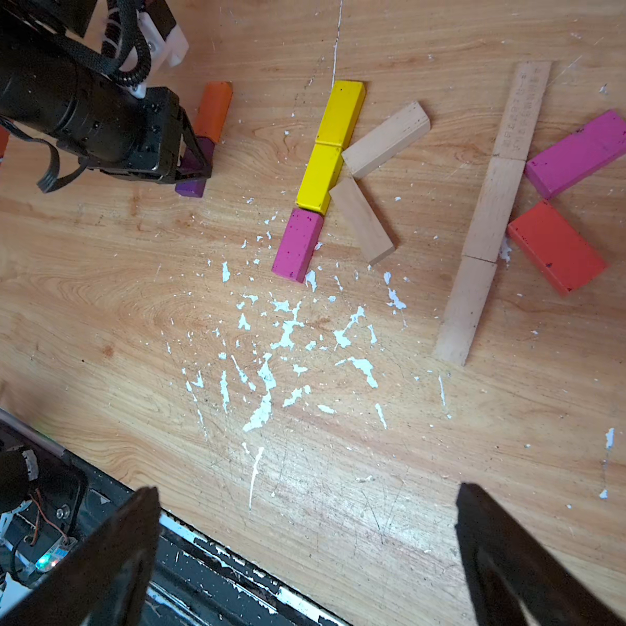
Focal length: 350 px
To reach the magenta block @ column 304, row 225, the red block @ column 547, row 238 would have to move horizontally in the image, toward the left.
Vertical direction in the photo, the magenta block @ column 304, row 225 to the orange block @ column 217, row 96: up.
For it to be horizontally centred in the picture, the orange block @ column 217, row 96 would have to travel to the right.
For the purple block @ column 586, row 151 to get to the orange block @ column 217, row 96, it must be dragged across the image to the left.
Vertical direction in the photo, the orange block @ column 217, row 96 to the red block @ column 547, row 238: down.
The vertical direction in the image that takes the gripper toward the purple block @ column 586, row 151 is up.
